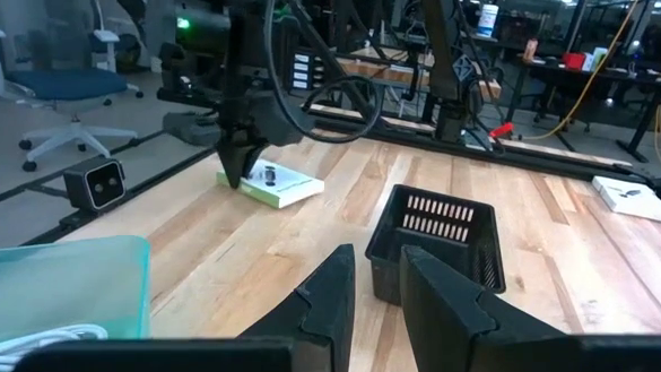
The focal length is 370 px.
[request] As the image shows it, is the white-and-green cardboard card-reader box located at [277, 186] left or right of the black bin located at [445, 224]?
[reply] left
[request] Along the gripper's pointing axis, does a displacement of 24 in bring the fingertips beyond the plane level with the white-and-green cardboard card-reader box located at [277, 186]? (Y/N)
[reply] Y
